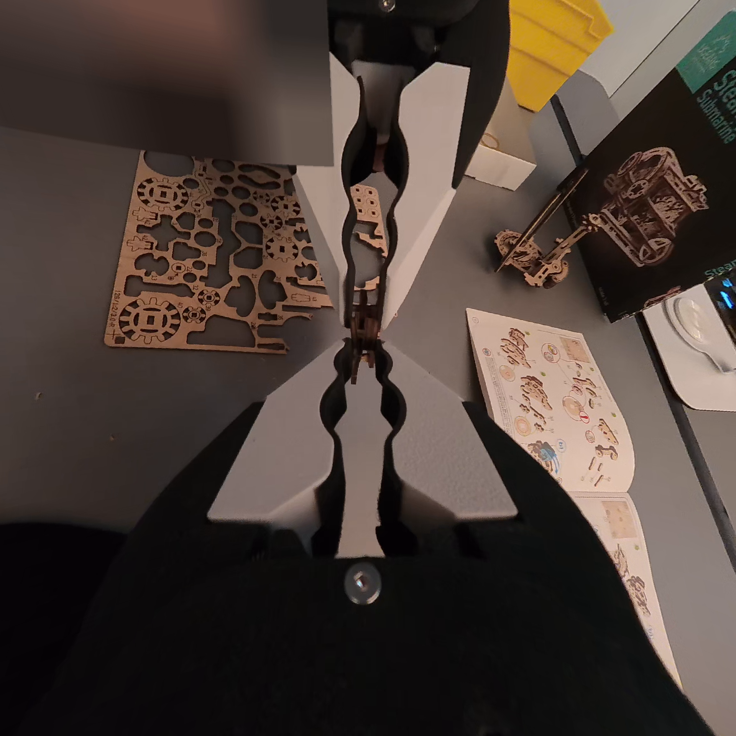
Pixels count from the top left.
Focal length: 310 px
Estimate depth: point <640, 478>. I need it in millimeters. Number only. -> 274
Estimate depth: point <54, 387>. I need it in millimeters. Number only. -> 158
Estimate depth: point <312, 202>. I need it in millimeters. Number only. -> 124
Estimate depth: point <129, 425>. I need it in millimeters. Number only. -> 163
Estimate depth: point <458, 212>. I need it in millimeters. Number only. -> 319
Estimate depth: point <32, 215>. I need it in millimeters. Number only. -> 182
